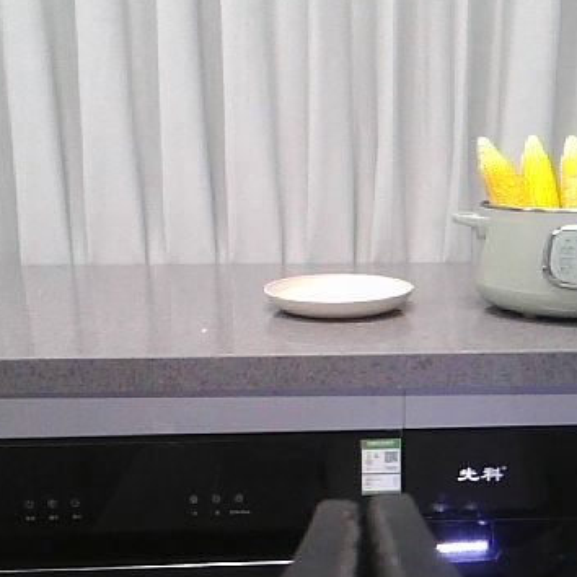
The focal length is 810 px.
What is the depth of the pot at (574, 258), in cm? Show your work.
True span ≈ 12.2 cm
Edge pixels: (574, 209), (574, 317)
Apparent span = 317 − 209 = 108 px
Depth = focal length × true span ÷ apparent span = 810 × 12.2 ÷ 108 = 91.5 cm
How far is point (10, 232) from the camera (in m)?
1.427
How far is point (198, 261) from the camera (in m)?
1.445
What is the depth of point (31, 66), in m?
1.344
